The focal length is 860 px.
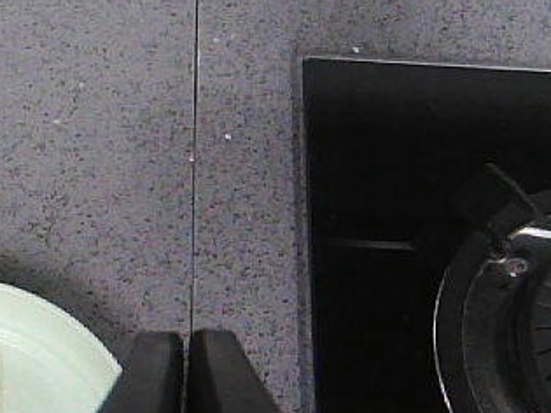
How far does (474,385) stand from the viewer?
1.382ft

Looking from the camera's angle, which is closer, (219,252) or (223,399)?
(223,399)

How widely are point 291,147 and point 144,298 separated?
4.54 inches

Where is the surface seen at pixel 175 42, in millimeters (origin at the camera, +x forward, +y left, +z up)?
(476, 56, 91)

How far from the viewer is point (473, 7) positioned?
1.716ft

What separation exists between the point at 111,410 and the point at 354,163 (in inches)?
15.11

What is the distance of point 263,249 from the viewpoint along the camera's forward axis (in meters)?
0.44

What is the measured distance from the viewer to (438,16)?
0.52 m

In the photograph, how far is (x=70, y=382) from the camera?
15.15 inches

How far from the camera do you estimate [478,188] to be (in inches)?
17.83

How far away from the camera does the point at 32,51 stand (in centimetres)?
45.8

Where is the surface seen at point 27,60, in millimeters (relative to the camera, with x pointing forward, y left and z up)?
(455, 134, 79)

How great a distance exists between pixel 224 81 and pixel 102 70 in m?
0.07

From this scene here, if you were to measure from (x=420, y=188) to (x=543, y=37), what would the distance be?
0.431 feet

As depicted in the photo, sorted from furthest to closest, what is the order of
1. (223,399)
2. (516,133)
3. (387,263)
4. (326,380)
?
(516,133)
(387,263)
(326,380)
(223,399)

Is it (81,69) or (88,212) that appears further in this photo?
(81,69)

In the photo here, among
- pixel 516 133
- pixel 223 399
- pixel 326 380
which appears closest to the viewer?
pixel 223 399

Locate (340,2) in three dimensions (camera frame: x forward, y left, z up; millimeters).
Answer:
(506, -37, 119)

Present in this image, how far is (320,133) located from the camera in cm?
47.1

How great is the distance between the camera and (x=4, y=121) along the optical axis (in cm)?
43.9

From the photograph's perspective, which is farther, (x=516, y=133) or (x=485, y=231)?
(x=516, y=133)

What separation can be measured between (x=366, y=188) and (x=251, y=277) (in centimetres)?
8.2

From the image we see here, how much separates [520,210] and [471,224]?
0.03 meters
